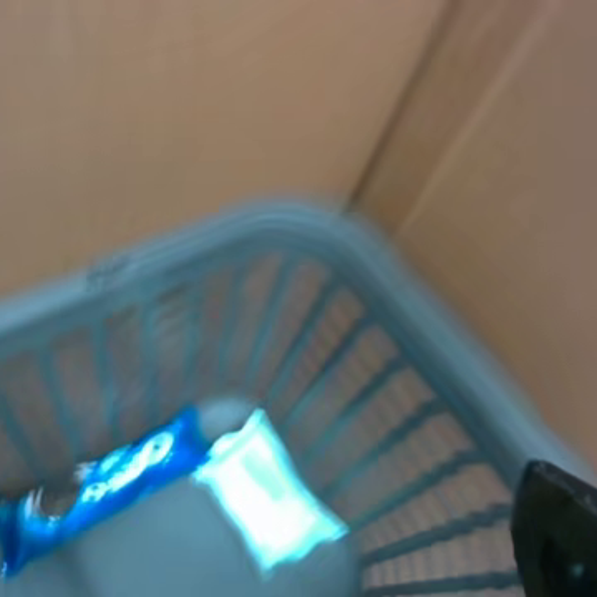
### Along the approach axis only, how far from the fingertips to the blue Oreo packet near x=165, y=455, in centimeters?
30.1 centimeters

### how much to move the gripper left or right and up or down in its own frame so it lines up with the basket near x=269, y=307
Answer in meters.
Right by 0.038 meters, then down by 0.123 meters

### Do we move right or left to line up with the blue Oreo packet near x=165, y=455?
Left

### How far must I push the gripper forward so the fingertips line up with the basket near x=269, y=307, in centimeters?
31.4 centimeters

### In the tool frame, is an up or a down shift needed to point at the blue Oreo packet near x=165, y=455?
Down

